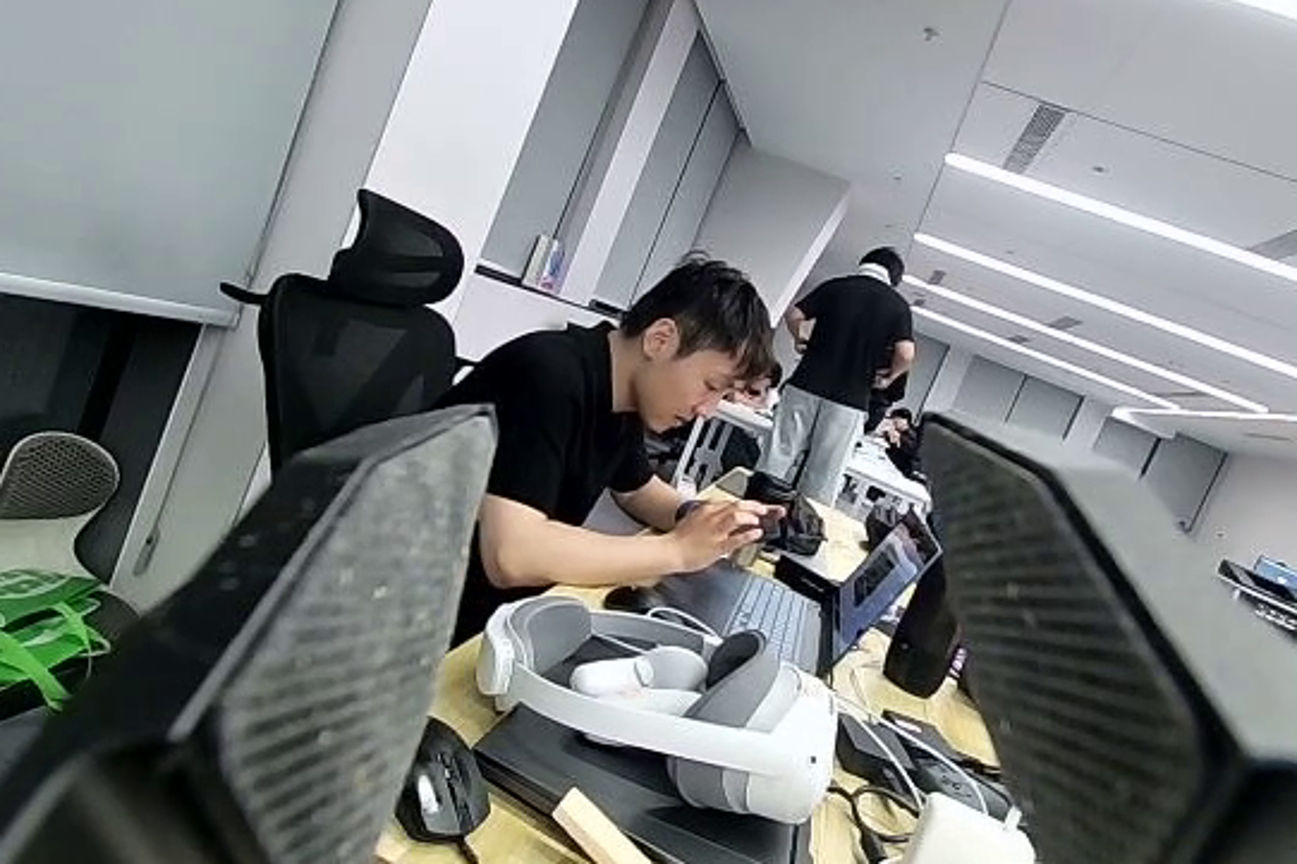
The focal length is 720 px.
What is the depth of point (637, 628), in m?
0.780
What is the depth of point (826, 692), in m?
0.633
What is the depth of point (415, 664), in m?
0.078
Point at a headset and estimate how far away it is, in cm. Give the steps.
Position in the image: (743, 726)
Opposite edges: (476, 671), (833, 739)
Apparent size = sqrt((833 - 476)^2 + (739 - 671)^2) = 363 px
Actual size: about 30.1 cm
Depth = focal length * actual size / apparent size = 720 * 30.1 / 363 = 59.7 cm
